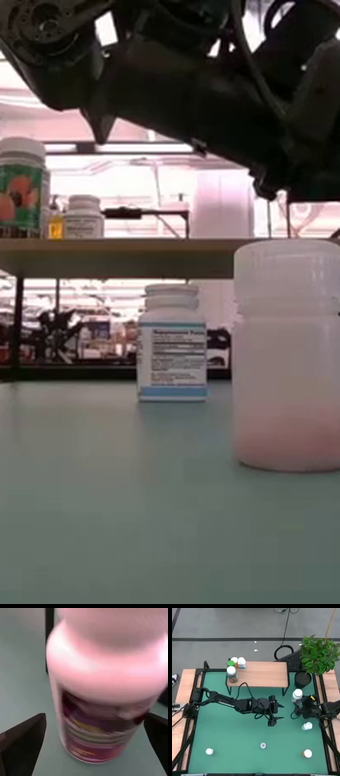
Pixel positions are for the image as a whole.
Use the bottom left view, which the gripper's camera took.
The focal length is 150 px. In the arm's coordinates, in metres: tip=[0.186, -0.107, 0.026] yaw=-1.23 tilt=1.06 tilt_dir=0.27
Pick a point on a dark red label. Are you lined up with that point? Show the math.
Dark red label: at (94, 719)
Going straight down, the gripper lands at: (85, 743)
Error right in the image: about -0.008 m (as if seen from straight overhead; perspective puts the point's pixel right of the landing spot)
Error up in the image: about -0.019 m (as if seen from straight overhead; perspective puts the point's pixel above the landing spot)
Image right, in the arm's axes = (cos(yaw), sin(yaw)) = (cos(-1.23), sin(-1.23)) = (0.334, -0.942)
Image up, in the arm's axes = (-sin(yaw), cos(yaw)) = (0.942, 0.334)
Move = error right * image right + error up * image up = -0.008 * (0.334, -0.942) + (-0.019) * (0.942, 0.334) = (-0.021, 0.001) m
Target = tip + move = (0.186, -0.107) + (-0.021, 0.001) = (0.165, -0.106) m
Length of the move = sqrt((-0.021)^2 + 0.001^2) = 0.021 m
Lined up (within 0.02 m)? 0.021 >= 0.02, so no
